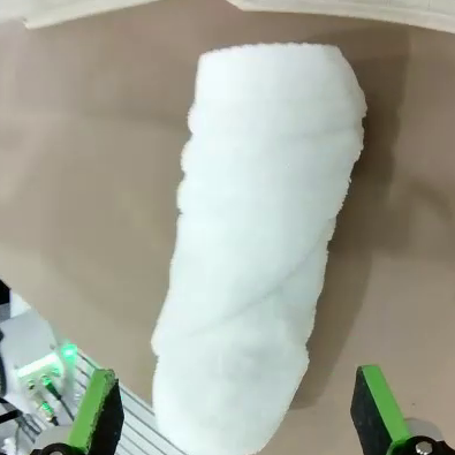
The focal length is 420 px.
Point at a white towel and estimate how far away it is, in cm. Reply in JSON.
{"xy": [272, 150], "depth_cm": 15.4}
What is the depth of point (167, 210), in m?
0.292
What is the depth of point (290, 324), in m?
0.182
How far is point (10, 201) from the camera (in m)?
0.441
